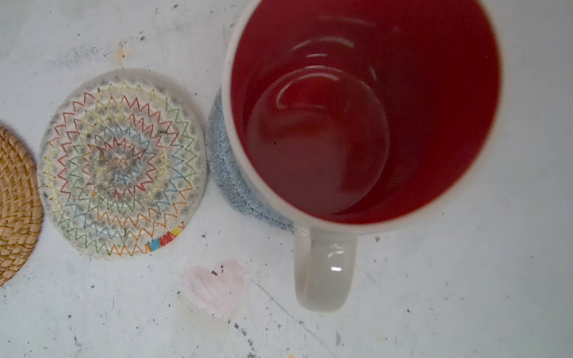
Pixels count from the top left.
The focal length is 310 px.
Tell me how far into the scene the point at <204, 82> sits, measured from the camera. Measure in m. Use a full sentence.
Relative to the camera, the point at <204, 82> sits at a depth of 0.190 metres.

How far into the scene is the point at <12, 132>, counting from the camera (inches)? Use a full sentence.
The point at <12, 132> has a depth from the camera of 6.8 inches.

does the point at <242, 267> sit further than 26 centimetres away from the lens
no

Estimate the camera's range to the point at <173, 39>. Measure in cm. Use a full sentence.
The point at <173, 39> has a depth from the camera of 19.1 centimetres.

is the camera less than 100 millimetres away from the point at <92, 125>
no

